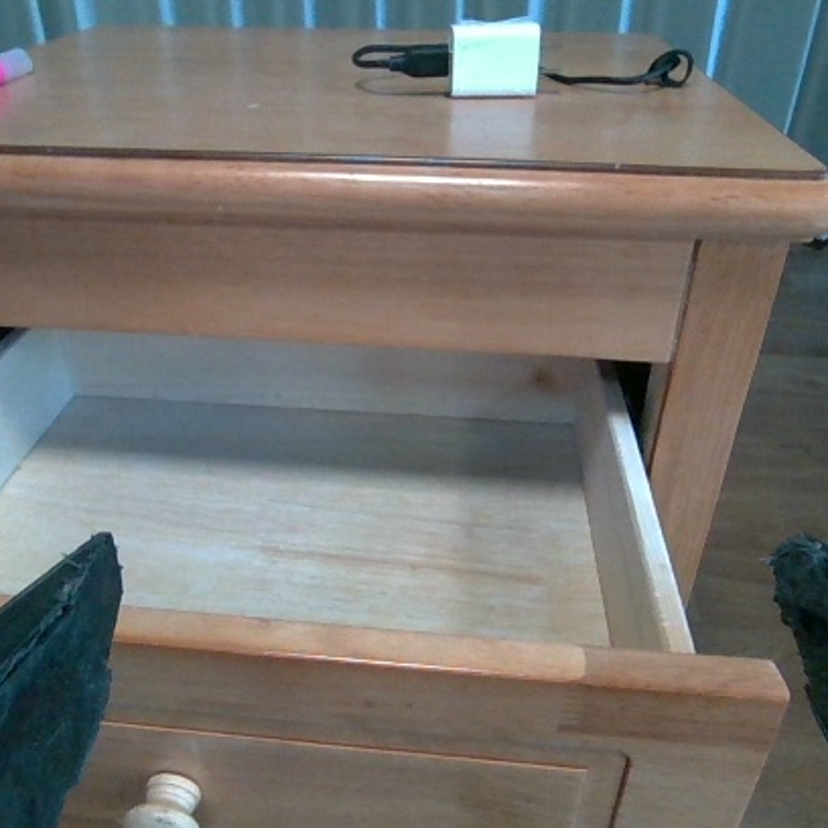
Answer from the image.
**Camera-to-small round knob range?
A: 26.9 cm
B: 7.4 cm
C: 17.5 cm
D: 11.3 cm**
A

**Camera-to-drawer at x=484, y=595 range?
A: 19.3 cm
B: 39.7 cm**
B

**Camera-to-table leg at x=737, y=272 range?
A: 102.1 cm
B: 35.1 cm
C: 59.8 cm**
B

